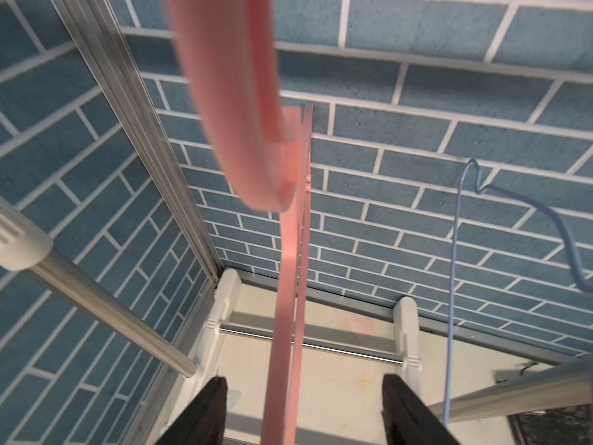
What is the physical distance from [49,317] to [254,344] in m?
0.296

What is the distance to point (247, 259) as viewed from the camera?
1.871 feet

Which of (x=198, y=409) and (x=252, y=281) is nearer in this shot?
(x=198, y=409)

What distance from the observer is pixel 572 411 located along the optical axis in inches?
14.86

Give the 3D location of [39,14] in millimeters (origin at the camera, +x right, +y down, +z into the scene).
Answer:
(-234, -178, 248)

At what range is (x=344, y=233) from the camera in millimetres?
417

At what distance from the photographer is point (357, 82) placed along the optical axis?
10.02 inches

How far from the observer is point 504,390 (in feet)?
0.649

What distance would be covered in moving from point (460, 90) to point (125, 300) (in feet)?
1.643

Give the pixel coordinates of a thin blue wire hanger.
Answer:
(453, 269)

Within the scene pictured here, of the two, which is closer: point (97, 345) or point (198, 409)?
point (198, 409)

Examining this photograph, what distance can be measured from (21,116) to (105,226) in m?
0.135

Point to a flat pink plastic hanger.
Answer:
(289, 269)

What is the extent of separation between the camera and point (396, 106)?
25.9cm

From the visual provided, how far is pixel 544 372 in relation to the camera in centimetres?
16.9

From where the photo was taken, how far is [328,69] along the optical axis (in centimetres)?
25.4

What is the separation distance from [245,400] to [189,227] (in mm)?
307

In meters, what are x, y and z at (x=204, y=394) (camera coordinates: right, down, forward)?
(-0.030, 0.053, 0.080)

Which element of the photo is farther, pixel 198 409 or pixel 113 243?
pixel 113 243
